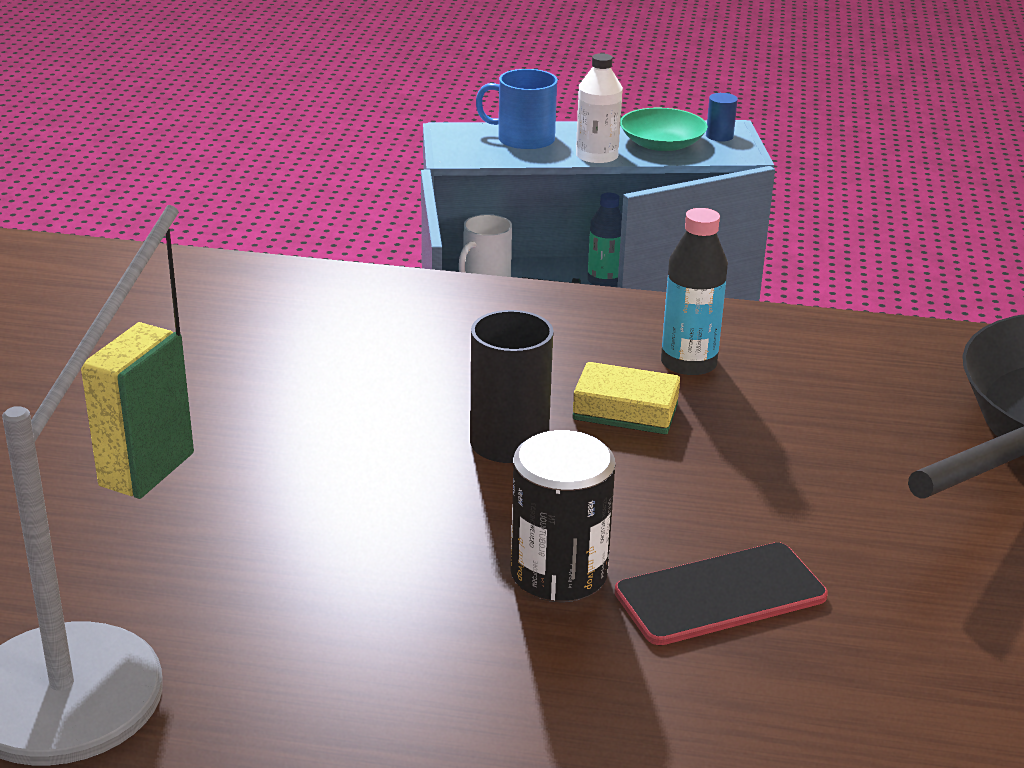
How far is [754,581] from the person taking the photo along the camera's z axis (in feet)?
3.878

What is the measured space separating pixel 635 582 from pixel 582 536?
0.071 metres

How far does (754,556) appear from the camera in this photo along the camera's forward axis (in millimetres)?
1208

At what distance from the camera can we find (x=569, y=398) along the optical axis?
1412 millimetres

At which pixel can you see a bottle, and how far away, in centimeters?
[695,297], 140.9 centimeters

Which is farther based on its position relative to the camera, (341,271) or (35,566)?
(341,271)

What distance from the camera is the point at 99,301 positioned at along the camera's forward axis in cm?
154.5

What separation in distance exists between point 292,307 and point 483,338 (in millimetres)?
297

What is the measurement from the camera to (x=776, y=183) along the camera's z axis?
161.14 inches

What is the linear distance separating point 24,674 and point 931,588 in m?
0.664

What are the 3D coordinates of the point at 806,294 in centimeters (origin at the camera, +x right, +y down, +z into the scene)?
(67.1, -20.4, 357.5)

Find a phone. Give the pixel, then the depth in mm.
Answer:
(719,593), 1169 mm

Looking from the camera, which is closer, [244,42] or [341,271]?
[341,271]

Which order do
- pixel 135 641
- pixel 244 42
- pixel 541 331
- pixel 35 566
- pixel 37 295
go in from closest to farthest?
pixel 35 566 < pixel 135 641 < pixel 541 331 < pixel 37 295 < pixel 244 42

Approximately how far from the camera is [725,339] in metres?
1.509

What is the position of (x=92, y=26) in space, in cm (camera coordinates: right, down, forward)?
(-133.9, -114.1, 500.7)

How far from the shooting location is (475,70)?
474.9cm

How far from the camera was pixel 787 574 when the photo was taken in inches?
46.86

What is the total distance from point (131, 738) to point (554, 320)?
647 mm
